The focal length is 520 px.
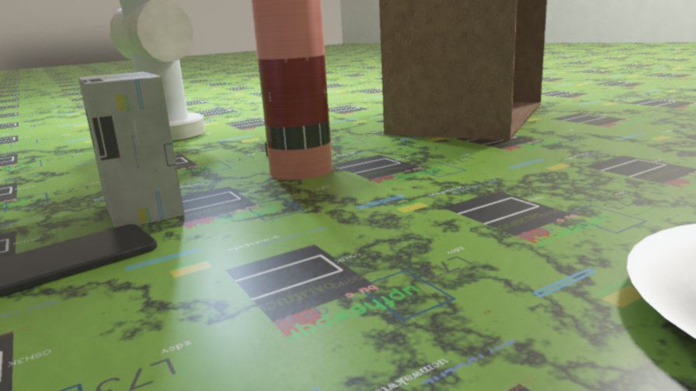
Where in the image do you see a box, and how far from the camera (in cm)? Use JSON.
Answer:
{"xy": [133, 147], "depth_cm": 52.6}

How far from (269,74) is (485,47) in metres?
0.356

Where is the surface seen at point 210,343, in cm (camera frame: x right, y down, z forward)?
(-8.8, 9.5, 33.3)

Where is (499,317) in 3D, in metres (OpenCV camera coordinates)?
(0.100, 0.081, 0.342)

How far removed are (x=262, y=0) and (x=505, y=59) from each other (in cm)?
38.6

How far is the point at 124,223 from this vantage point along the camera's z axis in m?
0.540

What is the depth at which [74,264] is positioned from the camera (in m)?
0.441

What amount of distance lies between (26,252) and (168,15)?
23.04 inches

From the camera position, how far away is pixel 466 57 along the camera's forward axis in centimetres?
81.8

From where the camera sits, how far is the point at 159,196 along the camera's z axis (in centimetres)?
55.1

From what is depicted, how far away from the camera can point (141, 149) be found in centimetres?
53.0

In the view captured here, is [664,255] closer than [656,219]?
Yes

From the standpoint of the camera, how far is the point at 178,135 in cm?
96.6

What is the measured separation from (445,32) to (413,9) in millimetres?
65

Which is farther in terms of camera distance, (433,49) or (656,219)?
(433,49)

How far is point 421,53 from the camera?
849mm

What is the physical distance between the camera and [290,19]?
619mm

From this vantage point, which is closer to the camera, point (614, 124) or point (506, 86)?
point (506, 86)
